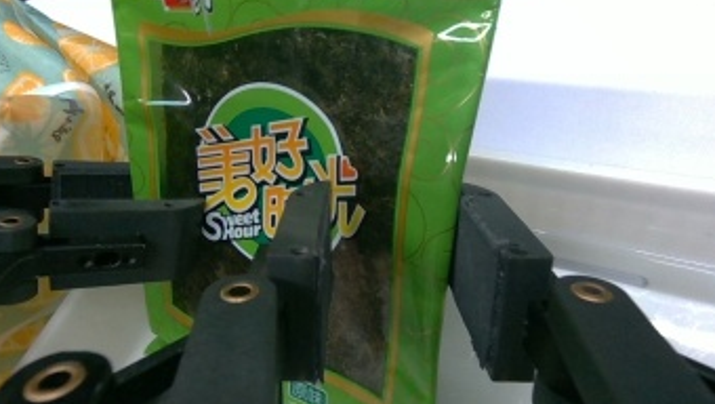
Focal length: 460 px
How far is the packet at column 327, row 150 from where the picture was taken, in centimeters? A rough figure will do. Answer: 10 centimeters.
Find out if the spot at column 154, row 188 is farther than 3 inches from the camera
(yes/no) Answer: Yes.
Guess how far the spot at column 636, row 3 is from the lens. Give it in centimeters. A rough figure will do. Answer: 21 centimeters.
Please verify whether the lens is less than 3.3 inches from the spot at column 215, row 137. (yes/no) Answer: No.
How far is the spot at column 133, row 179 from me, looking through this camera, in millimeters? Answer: 141 millimeters.
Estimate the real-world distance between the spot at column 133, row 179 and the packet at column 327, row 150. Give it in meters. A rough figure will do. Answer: 0.08 meters.
